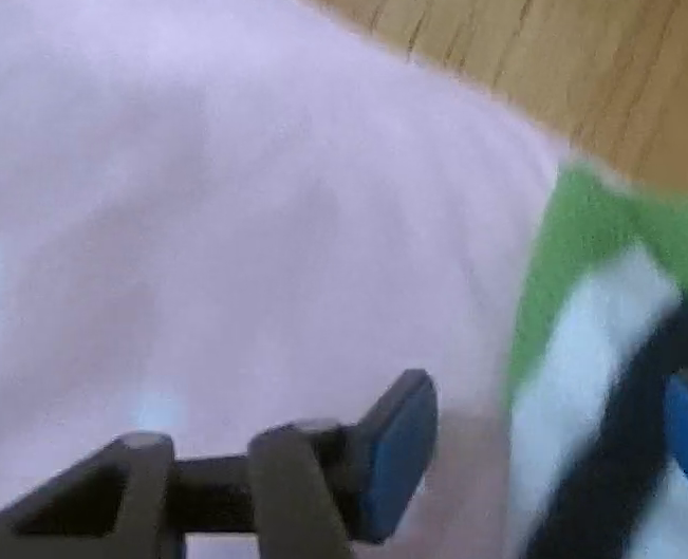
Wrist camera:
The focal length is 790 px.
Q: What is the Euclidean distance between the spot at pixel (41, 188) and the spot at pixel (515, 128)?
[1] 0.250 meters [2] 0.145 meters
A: [2]
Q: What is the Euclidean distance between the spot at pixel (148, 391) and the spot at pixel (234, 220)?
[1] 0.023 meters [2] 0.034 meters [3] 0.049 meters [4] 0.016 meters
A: [3]
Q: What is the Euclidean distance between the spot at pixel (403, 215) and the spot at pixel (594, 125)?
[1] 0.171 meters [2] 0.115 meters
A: [2]
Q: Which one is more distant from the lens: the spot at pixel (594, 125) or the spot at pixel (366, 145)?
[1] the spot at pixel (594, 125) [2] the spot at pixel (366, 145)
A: [1]
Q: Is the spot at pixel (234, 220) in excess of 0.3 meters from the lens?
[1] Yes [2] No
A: [2]
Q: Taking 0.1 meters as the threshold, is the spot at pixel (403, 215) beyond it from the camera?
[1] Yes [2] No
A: [1]
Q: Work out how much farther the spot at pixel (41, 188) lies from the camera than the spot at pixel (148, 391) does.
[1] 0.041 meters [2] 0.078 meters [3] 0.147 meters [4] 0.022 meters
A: [4]
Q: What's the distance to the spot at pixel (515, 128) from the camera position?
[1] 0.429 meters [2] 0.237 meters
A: [2]
